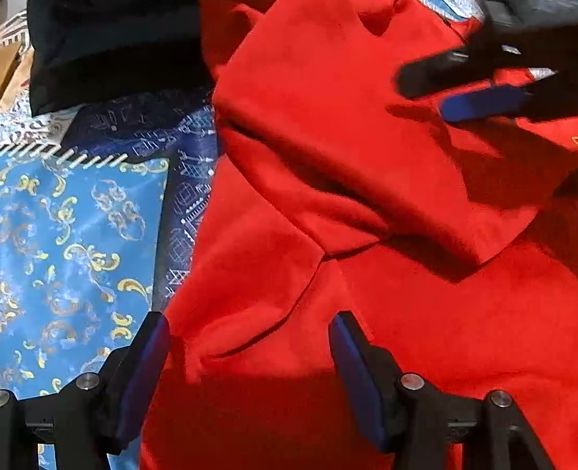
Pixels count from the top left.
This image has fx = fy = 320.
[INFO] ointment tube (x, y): no ointment tube visible
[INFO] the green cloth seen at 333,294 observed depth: green cloth not found
